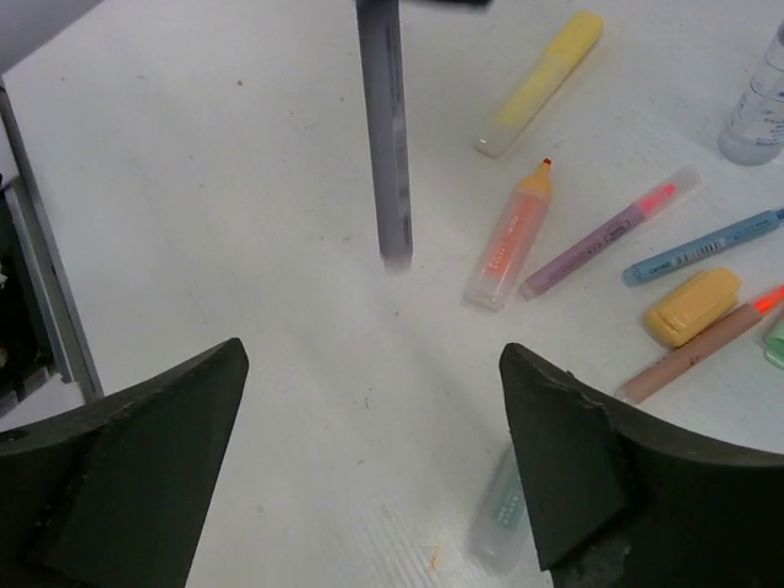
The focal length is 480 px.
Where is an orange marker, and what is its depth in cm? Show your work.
Pixel: (491, 282)
Edge pixels: (498, 224), (532, 242)
Span in pixels = sqrt((532 - 498)^2 + (242 - 224)^2) = 38 px
Actual span ≈ 2.2 cm
Depth = focal length * actual span / span in pixels = 480 * 2.2 / 38 = 27.8 cm
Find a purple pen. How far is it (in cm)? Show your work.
Pixel: (684, 178)
Edge pixels: (522, 293), (696, 172)
Span in pixels = sqrt((696 - 522)^2 + (293 - 172)^2) = 212 px
Actual span ≈ 12.0 cm
Depth = focal length * actual span / span in pixels = 480 * 12.0 / 212 = 27.2 cm
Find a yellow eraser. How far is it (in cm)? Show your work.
Pixel: (706, 297)
Edge pixels: (654, 336), (735, 275)
Span in pixels = sqrt((735 - 654)^2 + (336 - 275)^2) = 101 px
Actual span ≈ 4.9 cm
Depth = focal length * actual span / span in pixels = 480 * 4.9 / 101 = 23.3 cm
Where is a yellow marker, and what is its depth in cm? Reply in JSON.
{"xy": [581, 33], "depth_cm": 31.5}
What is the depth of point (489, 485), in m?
0.25
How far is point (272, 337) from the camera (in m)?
0.32
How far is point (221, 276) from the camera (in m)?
0.35
